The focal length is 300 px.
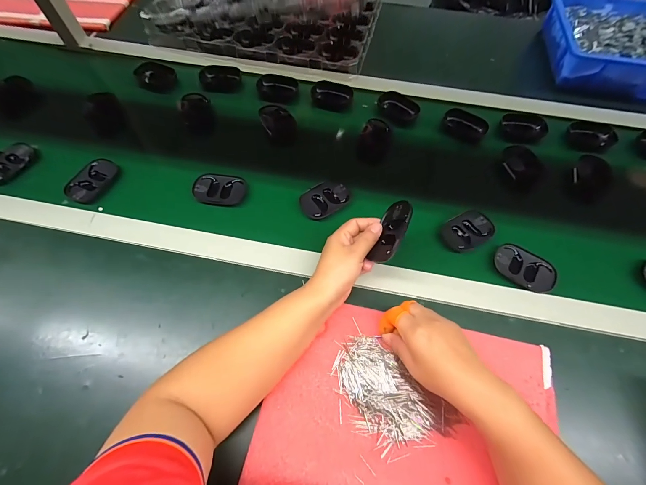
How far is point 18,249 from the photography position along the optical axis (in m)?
0.458

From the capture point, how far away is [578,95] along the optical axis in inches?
26.51

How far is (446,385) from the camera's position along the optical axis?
310mm

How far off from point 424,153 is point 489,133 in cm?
12.6

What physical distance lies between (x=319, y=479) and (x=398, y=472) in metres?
0.087

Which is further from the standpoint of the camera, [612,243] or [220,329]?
[612,243]

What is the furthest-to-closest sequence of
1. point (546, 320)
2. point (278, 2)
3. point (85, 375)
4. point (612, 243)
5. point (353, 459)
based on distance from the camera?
point (278, 2) → point (612, 243) → point (546, 320) → point (85, 375) → point (353, 459)

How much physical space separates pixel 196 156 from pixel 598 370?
0.729 metres

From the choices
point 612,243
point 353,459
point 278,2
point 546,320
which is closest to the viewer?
point 353,459

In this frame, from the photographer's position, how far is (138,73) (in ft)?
2.105

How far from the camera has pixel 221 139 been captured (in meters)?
0.625

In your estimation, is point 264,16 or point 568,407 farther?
point 264,16

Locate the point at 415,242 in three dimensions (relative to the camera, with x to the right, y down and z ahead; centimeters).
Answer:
(15.1, 0.0, 49.2)

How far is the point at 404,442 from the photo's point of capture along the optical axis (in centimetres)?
34.7

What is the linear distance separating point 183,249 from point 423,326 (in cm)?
36.1

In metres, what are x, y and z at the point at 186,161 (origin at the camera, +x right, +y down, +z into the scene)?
(-0.268, -0.159, 0.594)

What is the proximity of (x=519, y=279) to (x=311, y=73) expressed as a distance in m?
0.555

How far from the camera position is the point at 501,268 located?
1.493 ft

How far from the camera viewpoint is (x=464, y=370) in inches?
12.03

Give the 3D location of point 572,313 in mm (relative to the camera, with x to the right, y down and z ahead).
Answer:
(357, 102, 433)

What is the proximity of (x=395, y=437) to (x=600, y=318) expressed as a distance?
348 millimetres

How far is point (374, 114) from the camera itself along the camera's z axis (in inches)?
25.02

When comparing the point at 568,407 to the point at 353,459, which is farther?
the point at 568,407
